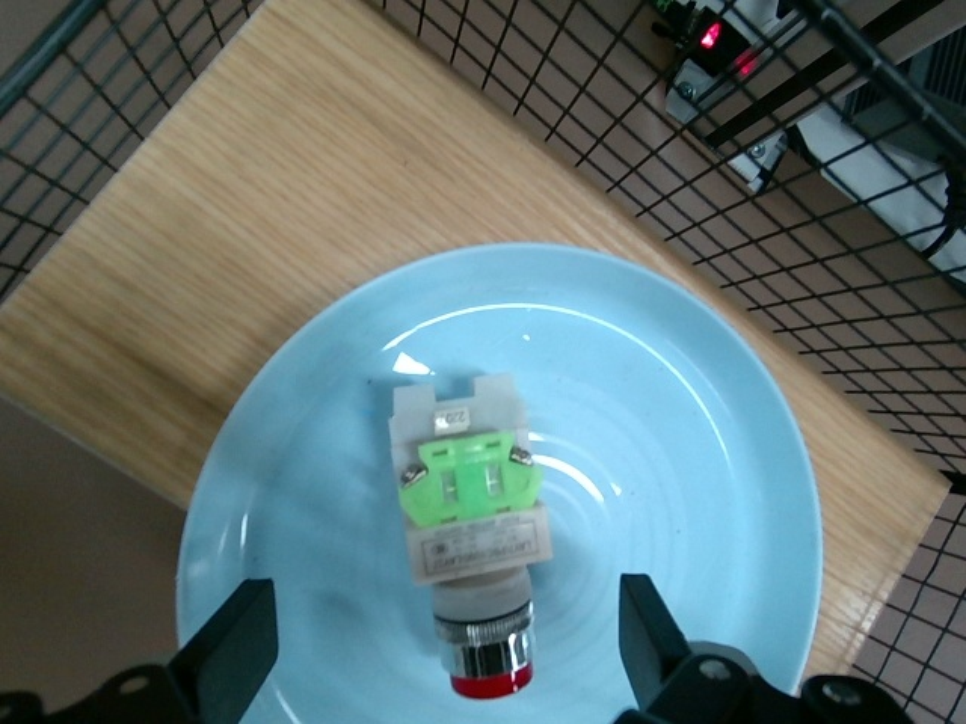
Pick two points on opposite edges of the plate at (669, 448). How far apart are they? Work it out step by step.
True size ≈ 17.6 cm
Edge pixels: (198, 484), (812, 484)
Size in the image = 812 - 198 = 614 px
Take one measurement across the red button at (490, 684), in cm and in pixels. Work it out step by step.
True size ≈ 2.1 cm
Edge pixels: (454, 690), (531, 678)
Size in the image = sqrt((531 - 454)^2 + (690 - 678)^2) = 78 px
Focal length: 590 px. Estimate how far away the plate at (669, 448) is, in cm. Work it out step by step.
Distance from the camera = focal length * true size / size in the image = 590 * 17.6 / 614 = 16.9 cm
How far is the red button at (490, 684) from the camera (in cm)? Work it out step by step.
Distance from the camera = focal length * true size / size in the image = 590 * 2.1 / 78 = 15.9 cm
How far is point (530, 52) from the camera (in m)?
0.35
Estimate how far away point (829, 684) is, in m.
0.10
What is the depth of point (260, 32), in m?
0.17
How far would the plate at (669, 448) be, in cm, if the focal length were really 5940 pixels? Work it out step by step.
Distance from the camera = focal length * true size / size in the image = 5940 * 17.6 / 614 = 170.3 cm
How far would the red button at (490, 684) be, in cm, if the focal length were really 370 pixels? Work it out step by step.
Distance from the camera = focal length * true size / size in the image = 370 * 2.1 / 78 = 10.0 cm
